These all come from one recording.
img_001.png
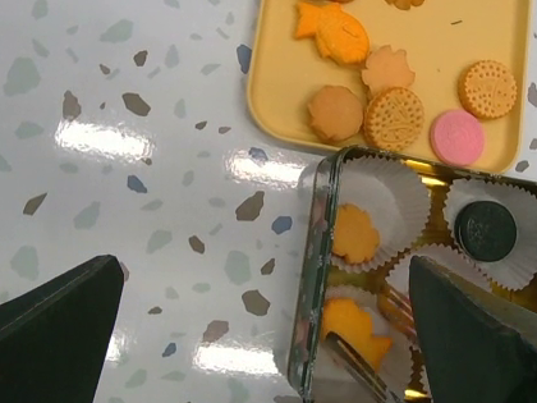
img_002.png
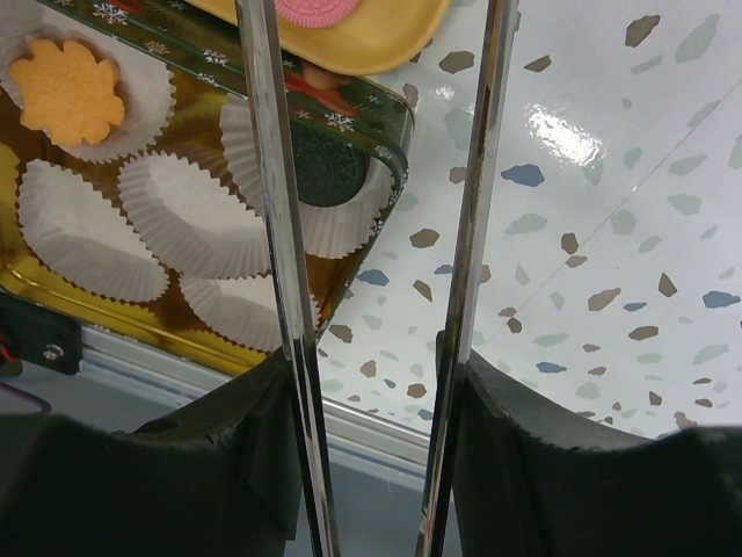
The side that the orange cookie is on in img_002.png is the left.
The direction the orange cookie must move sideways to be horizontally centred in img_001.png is left.
